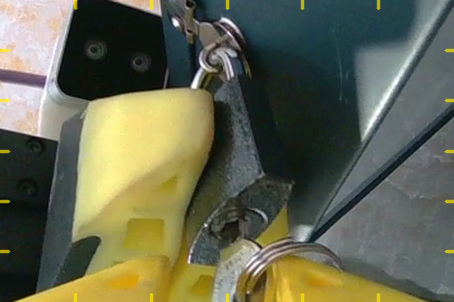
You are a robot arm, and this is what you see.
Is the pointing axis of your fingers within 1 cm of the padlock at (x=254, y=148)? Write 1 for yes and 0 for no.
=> 0
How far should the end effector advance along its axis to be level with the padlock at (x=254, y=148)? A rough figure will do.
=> About 1 cm.
